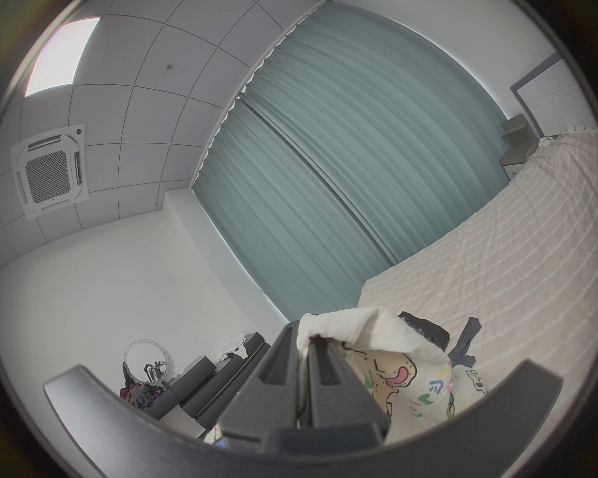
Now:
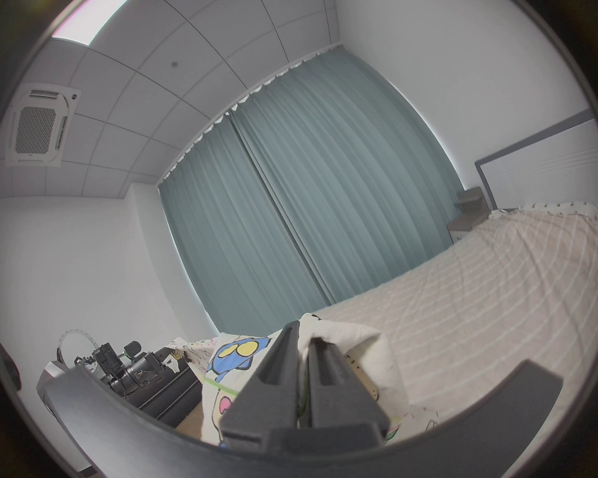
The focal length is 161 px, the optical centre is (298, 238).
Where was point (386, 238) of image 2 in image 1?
[442, 183]
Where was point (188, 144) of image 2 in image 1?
[209, 140]
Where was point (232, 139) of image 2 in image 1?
[252, 120]
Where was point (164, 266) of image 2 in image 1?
[217, 260]
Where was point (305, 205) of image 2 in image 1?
[348, 164]
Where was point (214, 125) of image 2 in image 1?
[229, 113]
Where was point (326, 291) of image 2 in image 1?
[386, 250]
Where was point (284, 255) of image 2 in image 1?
[336, 222]
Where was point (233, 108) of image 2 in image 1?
[242, 91]
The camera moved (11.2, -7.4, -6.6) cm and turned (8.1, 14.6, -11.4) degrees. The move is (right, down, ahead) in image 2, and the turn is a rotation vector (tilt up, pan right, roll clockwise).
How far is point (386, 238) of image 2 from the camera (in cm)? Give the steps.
Same point in image 1: (442, 183)
Lens distortion: too large to triangulate
Depth by eye ≈ 134.8 cm
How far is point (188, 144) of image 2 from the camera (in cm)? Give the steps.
Same point in image 1: (209, 140)
Lens distortion: too large to triangulate
Depth by eye ≈ 176.5 cm
